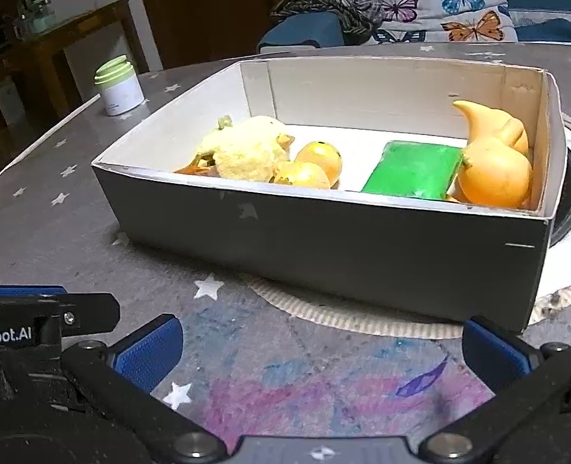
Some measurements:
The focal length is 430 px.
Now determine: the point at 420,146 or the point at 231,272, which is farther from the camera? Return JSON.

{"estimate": "point at 231,272"}

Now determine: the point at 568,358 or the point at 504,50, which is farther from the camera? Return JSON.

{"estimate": "point at 504,50"}

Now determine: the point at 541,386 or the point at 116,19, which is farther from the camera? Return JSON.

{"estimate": "point at 116,19"}

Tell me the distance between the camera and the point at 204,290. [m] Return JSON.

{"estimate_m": 0.262}

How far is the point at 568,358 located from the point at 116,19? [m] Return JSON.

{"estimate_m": 2.635}

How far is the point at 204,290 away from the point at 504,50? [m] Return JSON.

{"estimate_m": 0.492}

